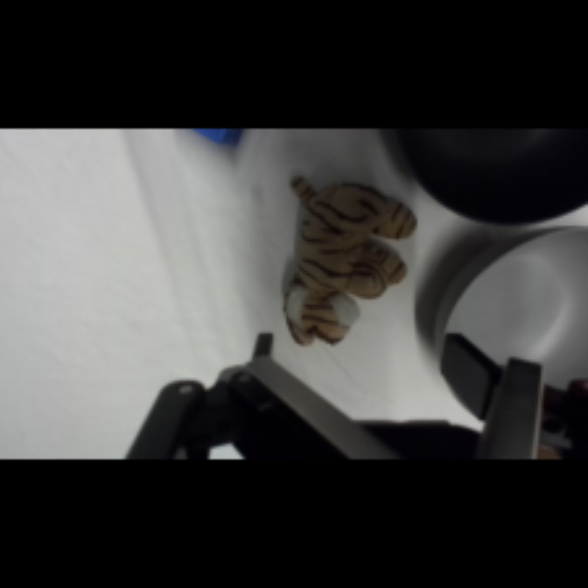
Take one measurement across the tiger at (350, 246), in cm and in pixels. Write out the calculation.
True span ≈ 12.4 cm
Opposite edges: (345, 334), (355, 185)
Apparent span = √((355 - 345)² + (334 - 185)²) = 149 px
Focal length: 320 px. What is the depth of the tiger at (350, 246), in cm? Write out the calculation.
Distance from the camera = focal length · true span / apparent span = 320 · 12.4 / 149 = 26.6 cm
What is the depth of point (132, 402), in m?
0.352
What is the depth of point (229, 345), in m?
0.324
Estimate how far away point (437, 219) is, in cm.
27.6
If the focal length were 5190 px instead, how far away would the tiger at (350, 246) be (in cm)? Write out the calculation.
Distance from the camera = focal length · true span / apparent span = 5190 · 12.4 / 149 = 431.9 cm
